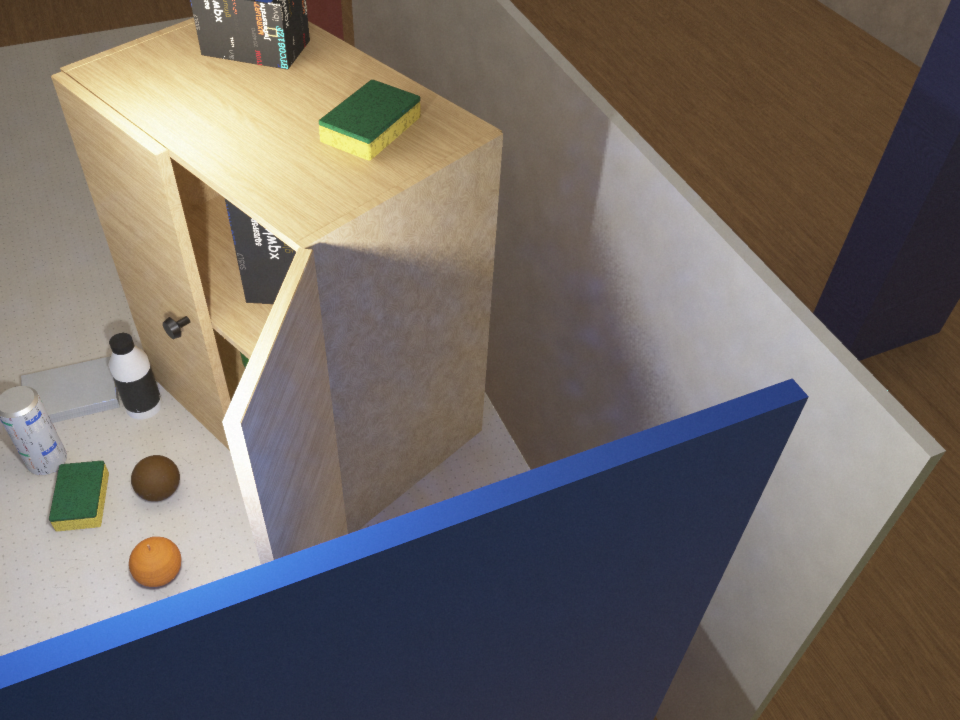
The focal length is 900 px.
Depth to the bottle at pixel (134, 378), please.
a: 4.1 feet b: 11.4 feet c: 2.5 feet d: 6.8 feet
a
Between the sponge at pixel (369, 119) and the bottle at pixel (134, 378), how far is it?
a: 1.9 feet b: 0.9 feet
a
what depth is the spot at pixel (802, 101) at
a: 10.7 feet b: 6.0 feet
a
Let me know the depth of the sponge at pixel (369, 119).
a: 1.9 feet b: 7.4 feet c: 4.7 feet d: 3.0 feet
d
